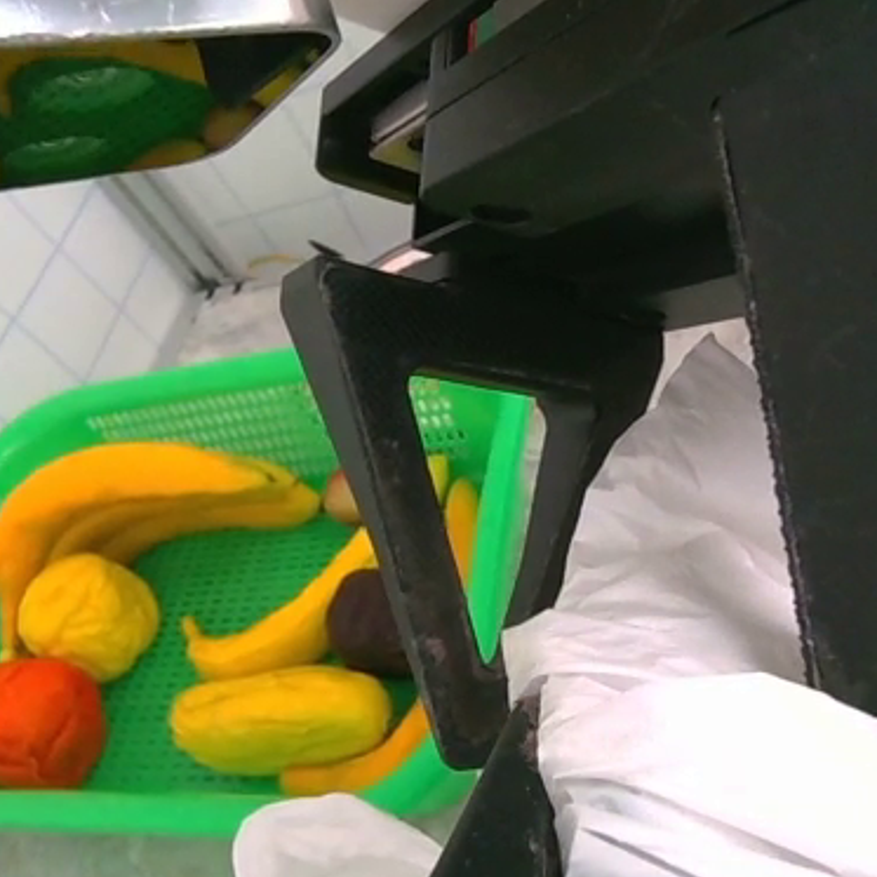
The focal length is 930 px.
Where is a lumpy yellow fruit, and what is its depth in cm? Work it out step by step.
Location: (90, 614)
Opposite edges: (28, 589), (150, 639)
Size in the image = sqrt((150 - 28)^2 + (639 - 589)^2) = 132 px
Real size ≈ 7.2 cm
Depth = focal length * real size / size in the image = 930 * 7.2 / 132 = 50.7 cm
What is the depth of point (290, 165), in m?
0.759
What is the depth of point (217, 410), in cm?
55.3
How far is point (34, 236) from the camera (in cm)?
68.3
